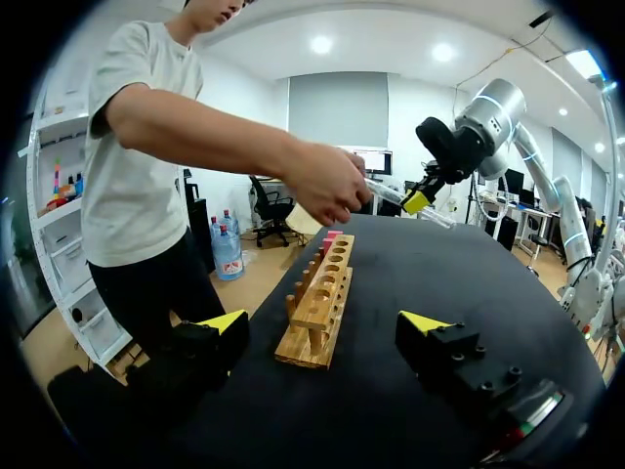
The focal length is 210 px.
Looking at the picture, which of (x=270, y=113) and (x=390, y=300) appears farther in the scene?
(x=270, y=113)

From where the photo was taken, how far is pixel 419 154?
99.59 inches

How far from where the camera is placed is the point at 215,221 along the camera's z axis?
1904 mm

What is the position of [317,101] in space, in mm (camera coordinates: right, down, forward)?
(-61, -2046, 2568)

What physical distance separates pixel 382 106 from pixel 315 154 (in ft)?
9.61

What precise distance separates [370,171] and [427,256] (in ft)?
7.91

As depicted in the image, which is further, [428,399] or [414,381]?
[414,381]

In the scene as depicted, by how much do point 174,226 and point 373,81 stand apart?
311.6cm

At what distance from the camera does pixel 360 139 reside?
8.712 ft

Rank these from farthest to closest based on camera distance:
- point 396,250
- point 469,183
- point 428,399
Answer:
point 469,183, point 396,250, point 428,399

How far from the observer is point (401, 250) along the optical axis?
54.5cm

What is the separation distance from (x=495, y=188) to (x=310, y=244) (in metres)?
2.70

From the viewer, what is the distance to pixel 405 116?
238.6 centimetres

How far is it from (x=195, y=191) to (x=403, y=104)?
286.9cm

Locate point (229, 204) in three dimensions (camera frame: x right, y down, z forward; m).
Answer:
(-1.144, -0.424, 2.359)

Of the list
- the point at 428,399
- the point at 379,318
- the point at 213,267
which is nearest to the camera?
the point at 428,399

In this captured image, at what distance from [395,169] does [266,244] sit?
2052 mm

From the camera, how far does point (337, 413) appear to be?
0.514 feet

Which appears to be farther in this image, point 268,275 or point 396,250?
point 268,275

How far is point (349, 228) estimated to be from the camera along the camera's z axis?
734mm

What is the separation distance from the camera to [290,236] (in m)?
2.68

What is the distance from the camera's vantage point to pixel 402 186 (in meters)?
2.74

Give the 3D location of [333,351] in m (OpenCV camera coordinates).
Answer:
(0.015, 0.148, 0.243)
